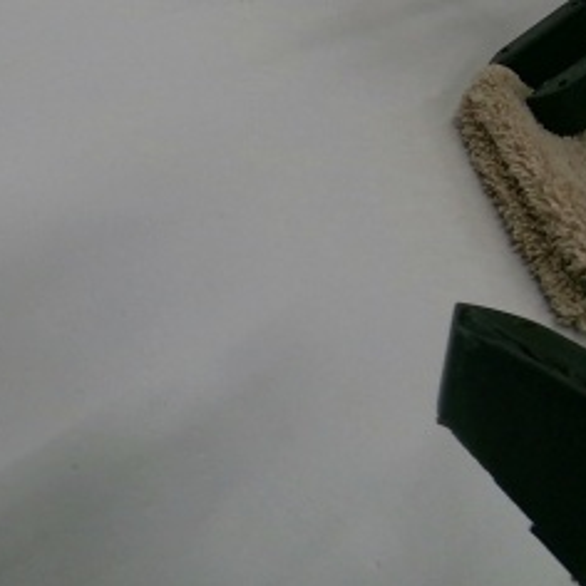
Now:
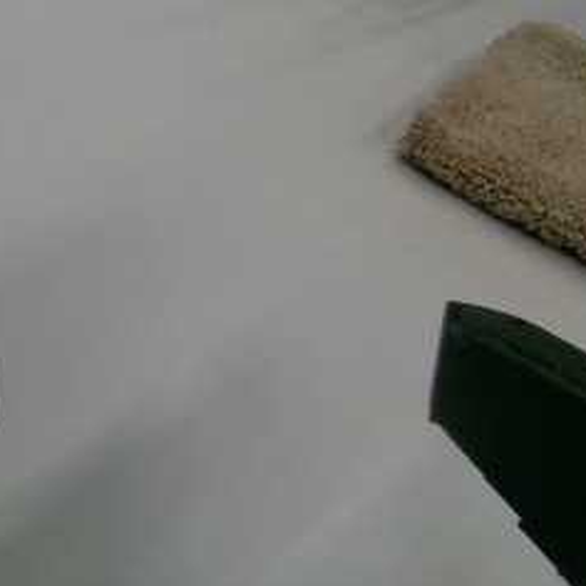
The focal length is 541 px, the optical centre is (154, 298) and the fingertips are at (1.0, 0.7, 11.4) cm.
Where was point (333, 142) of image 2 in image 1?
[388, 110]
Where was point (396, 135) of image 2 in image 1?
[455, 100]
